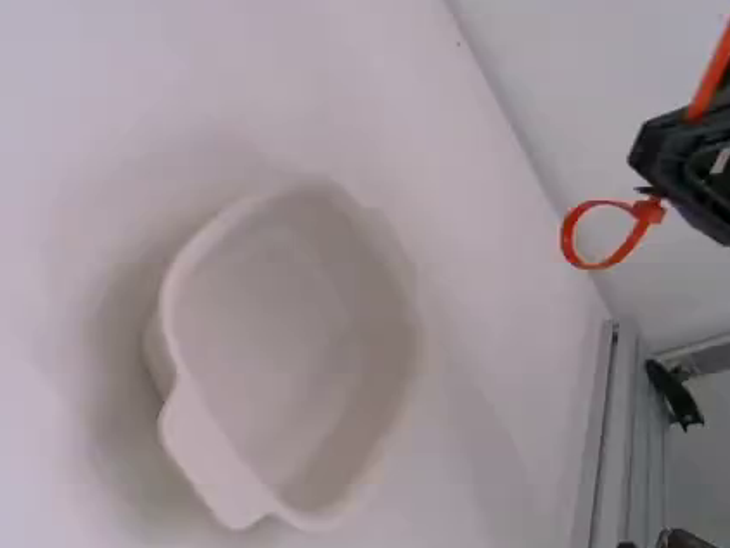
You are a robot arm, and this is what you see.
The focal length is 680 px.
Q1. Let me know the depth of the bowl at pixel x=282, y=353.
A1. 36.4cm

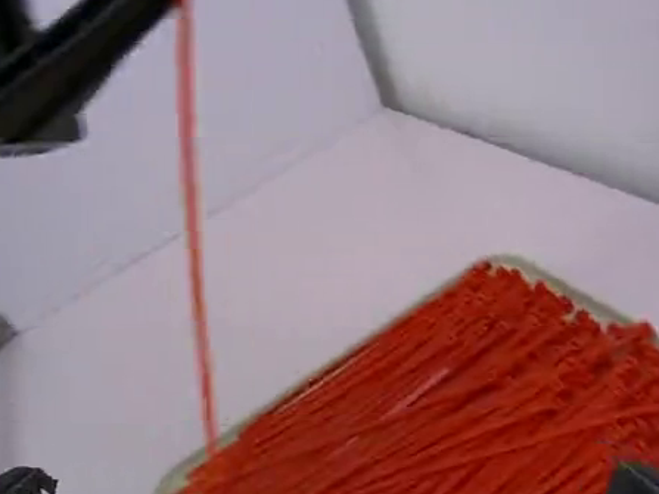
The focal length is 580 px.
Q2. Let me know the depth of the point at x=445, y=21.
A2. 68.8cm

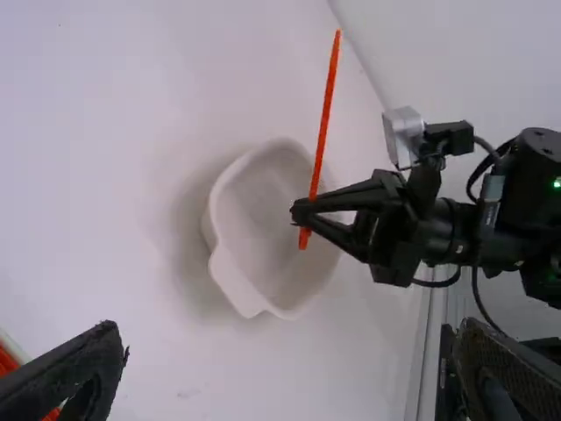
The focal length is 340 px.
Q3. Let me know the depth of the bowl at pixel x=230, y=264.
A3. 25.5cm

